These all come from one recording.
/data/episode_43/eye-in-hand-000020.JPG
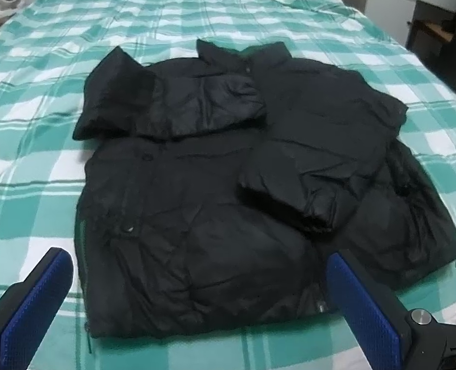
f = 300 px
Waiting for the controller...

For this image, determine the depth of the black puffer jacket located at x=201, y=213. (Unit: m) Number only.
0.312

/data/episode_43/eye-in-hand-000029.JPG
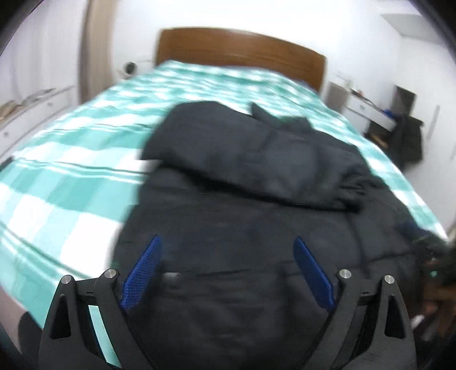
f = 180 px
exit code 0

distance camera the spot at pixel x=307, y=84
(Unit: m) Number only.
1.487

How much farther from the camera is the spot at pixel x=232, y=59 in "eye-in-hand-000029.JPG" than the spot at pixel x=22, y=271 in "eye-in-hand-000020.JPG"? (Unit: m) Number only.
1.106

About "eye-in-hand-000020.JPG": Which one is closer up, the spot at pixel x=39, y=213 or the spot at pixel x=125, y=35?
spot at pixel x=39, y=213

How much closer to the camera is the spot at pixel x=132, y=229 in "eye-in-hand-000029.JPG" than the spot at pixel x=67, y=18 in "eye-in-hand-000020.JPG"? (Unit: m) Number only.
0.761

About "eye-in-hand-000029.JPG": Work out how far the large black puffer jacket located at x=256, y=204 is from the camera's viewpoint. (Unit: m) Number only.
0.181

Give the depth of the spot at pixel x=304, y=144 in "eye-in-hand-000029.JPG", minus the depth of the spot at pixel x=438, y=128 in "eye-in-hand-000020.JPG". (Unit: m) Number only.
-0.288

